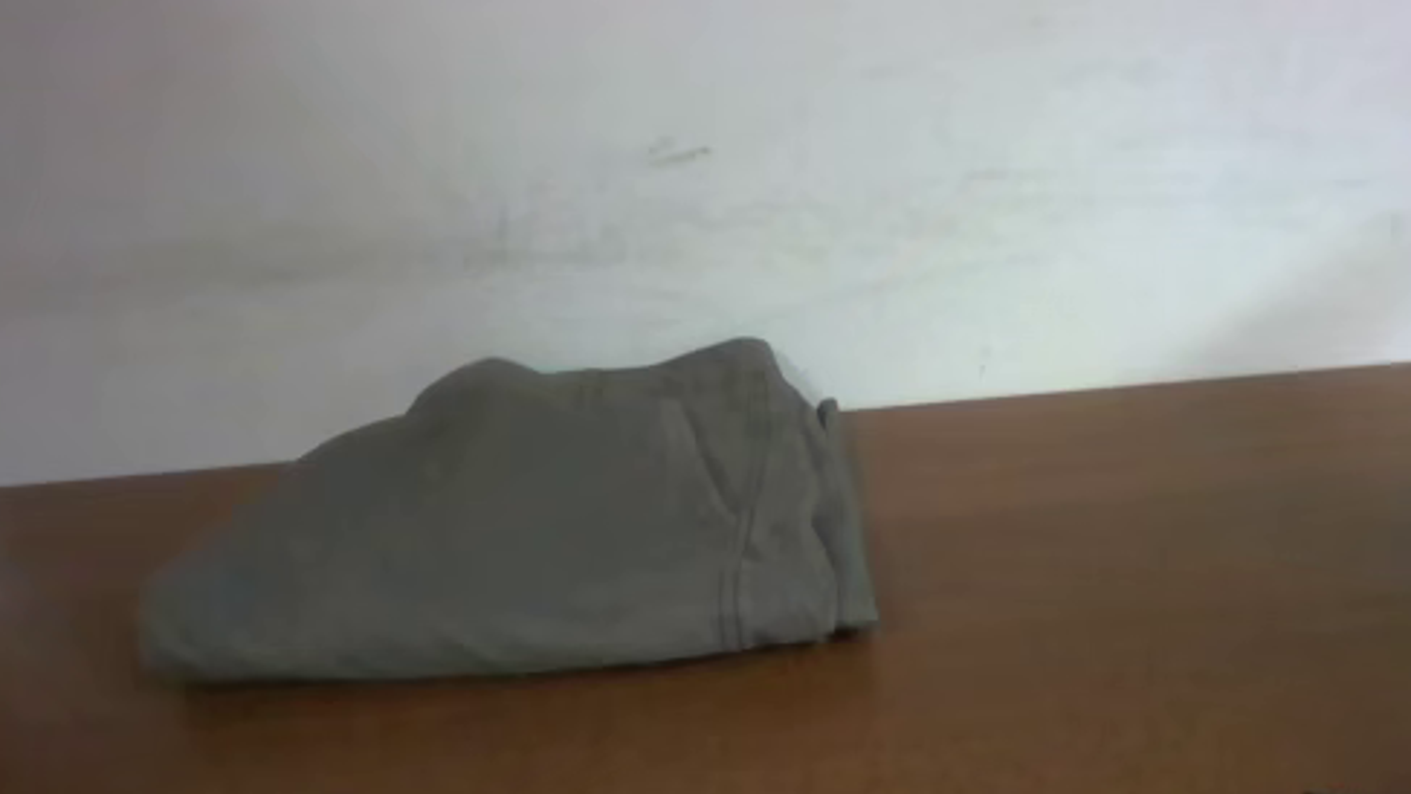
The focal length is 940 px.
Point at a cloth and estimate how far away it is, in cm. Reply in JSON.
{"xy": [580, 517], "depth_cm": 46.2}
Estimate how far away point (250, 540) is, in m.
0.441
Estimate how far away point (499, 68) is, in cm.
52.5
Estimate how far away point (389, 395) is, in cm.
60.6
